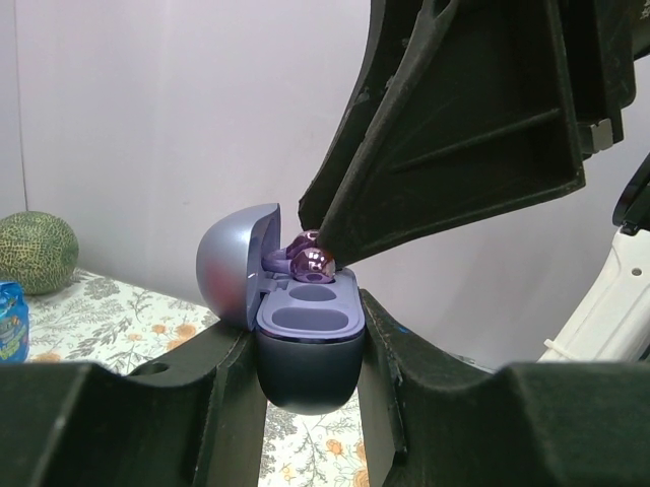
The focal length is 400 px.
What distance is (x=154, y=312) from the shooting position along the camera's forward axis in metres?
0.62

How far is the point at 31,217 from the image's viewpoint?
561mm

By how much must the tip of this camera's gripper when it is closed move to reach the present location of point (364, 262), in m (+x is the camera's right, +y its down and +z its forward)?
(0.077, 0.006, 0.493)

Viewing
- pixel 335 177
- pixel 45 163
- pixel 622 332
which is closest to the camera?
pixel 335 177

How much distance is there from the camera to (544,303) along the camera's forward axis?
621mm

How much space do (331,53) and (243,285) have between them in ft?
1.73

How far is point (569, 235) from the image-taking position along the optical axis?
57.7cm

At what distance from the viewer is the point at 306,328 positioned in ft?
0.32

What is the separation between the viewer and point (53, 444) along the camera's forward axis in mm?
33

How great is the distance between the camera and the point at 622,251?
1.124 feet

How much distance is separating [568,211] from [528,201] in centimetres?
53.8

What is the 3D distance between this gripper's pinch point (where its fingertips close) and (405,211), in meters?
0.05

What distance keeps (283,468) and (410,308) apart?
0.33 metres

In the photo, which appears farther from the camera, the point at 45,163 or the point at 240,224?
the point at 45,163

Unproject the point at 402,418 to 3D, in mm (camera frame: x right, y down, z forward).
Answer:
(13, 27, 62)

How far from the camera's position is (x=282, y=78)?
562 millimetres

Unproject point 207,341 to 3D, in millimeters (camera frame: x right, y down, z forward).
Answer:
(-25, 22, 92)

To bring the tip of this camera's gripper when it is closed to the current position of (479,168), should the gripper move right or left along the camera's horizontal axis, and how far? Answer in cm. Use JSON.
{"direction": "right", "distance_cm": 5.2}

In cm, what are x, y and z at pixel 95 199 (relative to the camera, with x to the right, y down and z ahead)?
(-38.1, -8.3, 68.2)

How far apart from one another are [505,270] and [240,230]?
0.60 meters

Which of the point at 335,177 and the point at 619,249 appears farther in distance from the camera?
the point at 619,249

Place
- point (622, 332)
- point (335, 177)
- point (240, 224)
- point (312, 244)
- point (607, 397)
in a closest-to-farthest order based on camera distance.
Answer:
1. point (607, 397)
2. point (240, 224)
3. point (312, 244)
4. point (335, 177)
5. point (622, 332)

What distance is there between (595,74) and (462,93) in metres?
0.04

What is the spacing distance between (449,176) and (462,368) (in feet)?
0.22

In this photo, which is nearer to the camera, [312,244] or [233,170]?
[312,244]

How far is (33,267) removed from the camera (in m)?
0.54

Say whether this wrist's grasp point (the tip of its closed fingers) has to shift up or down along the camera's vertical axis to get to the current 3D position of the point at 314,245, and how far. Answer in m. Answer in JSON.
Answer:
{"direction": "up", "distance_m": 0.019}
